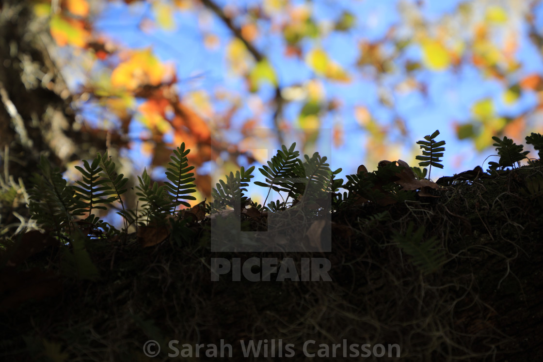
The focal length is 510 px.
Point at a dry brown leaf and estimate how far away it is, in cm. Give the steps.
Location: (30, 246)
Edges: (6, 264), (50, 236)
Apparent size = sqrt((50 - 6)^2 + (264 - 236)^2) = 52 px
Physical size: about 5.7 cm
Depth = focal length * physical size / apparent size = 510 * 5.7 / 52 = 55.9 cm
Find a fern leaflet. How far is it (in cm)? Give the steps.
Location: (53, 198)
Edges: (41, 156), (63, 227)
Apparent size = sqrt((63 - 41)^2 + (227 - 156)^2) = 74 px
Physical size: about 8.6 cm
Depth = focal length * physical size / apparent size = 510 * 8.6 / 74 = 59.3 cm
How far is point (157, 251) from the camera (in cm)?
56.5
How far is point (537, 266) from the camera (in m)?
0.540
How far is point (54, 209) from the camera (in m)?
0.598
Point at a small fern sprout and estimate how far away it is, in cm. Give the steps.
Location: (113, 183)
Edges: (103, 153), (127, 229)
Apparent size = sqrt((127 - 103)^2 + (229 - 153)^2) = 80 px
Physical size: about 9.7 cm
Depth = focal length * physical size / apparent size = 510 * 9.7 / 80 = 61.8 cm
